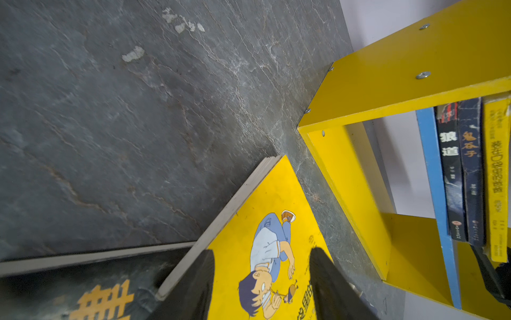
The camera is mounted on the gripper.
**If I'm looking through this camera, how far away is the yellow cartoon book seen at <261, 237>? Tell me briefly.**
Somewhere near 6.6 in.

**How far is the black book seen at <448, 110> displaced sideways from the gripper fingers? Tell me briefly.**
About 6.7 in to the right, I think.

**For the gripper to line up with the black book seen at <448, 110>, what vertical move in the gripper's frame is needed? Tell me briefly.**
Roughly 2.0 in up.

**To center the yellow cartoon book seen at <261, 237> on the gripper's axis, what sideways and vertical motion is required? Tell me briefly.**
It's 0.2 in to the right and 1.9 in down.

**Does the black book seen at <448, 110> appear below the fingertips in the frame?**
No.

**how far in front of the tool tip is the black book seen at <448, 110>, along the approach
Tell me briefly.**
The black book seen at <448, 110> is 3.8 in ahead.

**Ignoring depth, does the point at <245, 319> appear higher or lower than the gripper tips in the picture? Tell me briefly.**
In the picture, the point at <245, 319> appears lower than the gripper tips.

